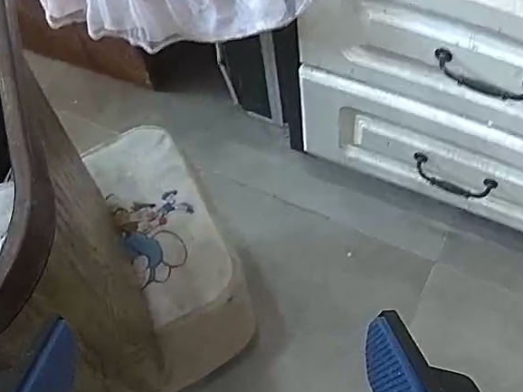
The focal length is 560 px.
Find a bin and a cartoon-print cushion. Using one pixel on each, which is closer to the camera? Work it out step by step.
Bin: at (33, 188), depth ≈ 24.5 cm
Cartoon-print cushion: at (168, 234), depth ≈ 57.9 cm
Comparison: 24.5 < 57.9
Closer: bin
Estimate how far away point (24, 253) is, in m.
0.230
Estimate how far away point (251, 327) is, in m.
0.632
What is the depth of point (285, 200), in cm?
84.1
